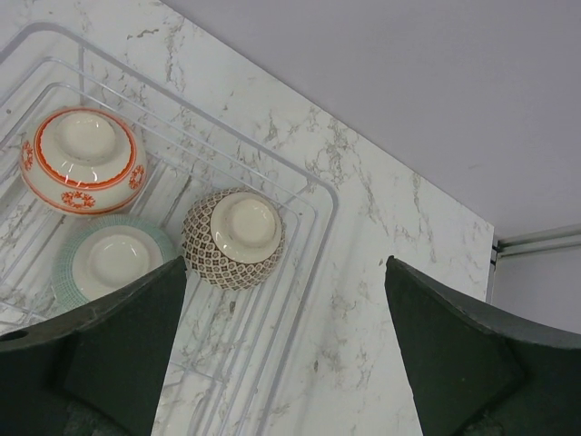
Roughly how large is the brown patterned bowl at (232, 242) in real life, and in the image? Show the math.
Real size ≈ 10.5 cm
Edges: (182, 238), (284, 238)
Size in pixels = 284 - 182 = 102 px
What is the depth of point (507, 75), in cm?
39.9
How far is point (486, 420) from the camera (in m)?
0.08
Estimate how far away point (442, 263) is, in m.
0.57
